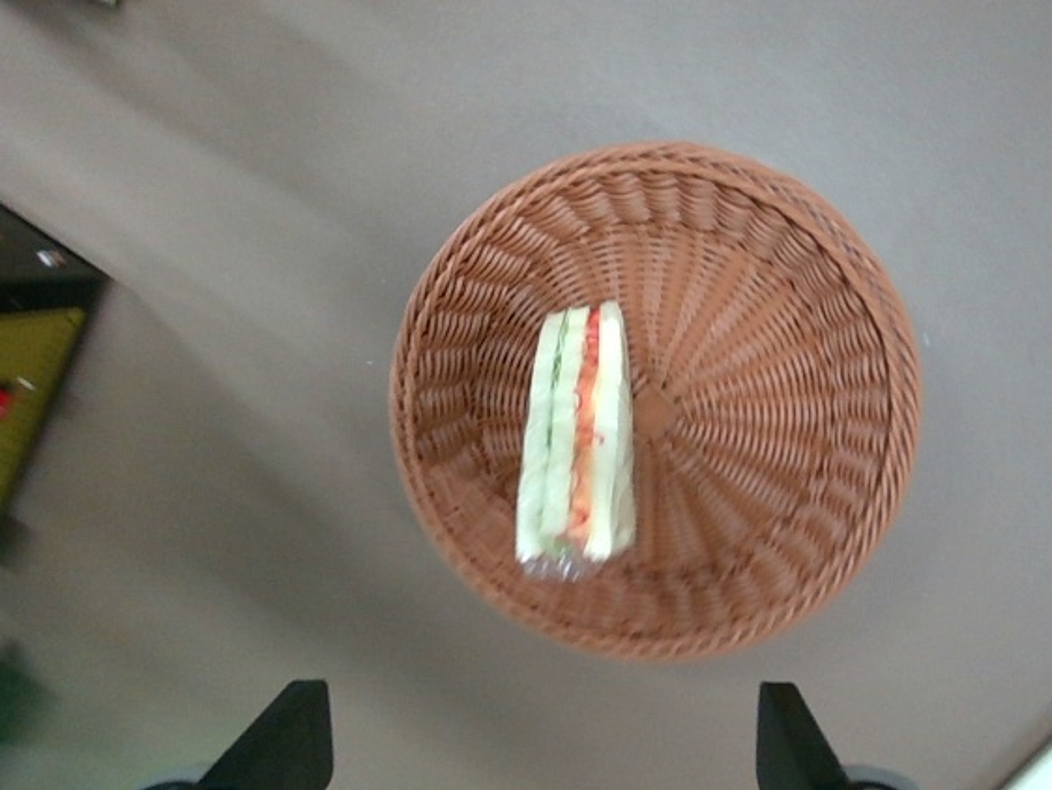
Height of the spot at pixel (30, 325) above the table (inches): 2
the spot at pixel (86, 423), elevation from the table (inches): 0
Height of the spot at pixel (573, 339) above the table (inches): 2
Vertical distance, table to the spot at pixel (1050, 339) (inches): 0
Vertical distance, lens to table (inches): 18
